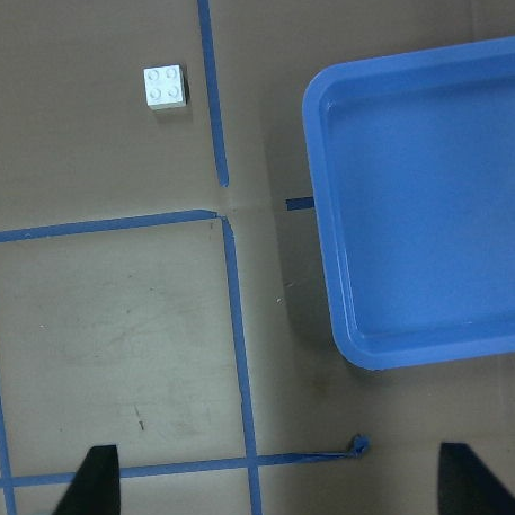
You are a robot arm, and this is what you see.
- What is the distance that the fingertips are from the shallow blue plastic tray at (x=454, y=156)? No need to be exact.
- ~0.39 m
- displacement to the matching white studded plastic brick at (x=163, y=80), fingertip origin, gripper axes
No need to be exact.
- Left 0.08 m / up 0.18 m / forward 0.32 m
